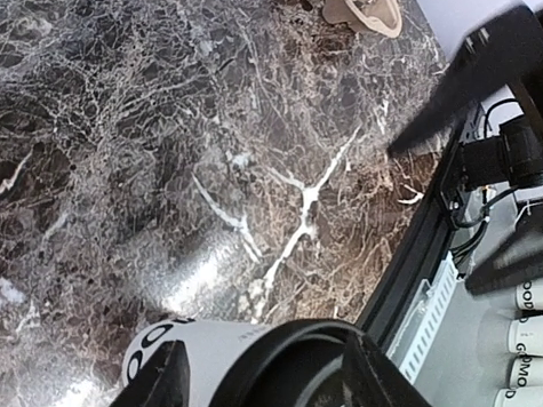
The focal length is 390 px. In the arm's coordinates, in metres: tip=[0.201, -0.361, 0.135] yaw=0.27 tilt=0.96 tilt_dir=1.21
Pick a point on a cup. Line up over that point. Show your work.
Cup: at (245, 365)
Where the gripper would land: (111, 309)
Gap right in the image ≈ 0.008 m
Gap up in the image ≈ -0.007 m
Image right, in the arm's axes = (cos(yaw), sin(yaw)) = (cos(0.27), sin(0.27)) = (0.964, 0.267)
Image up, in the arm's axes = (-sin(yaw), cos(yaw)) = (-0.267, 0.964)
Move = gap right × image right + gap up × image up = 0.008 × (0.964, 0.267) + (-0.007) × (-0.267, 0.964) = (0.010, -0.005) m
Target = tip + move = (0.201, -0.361) + (0.010, -0.005) = (0.211, -0.366) m
Distance to move = √(0.010² + (-0.005)²) = 0.011 m
Lined up before moving (within 0.02 m)? 0.011 < 0.02, so yes
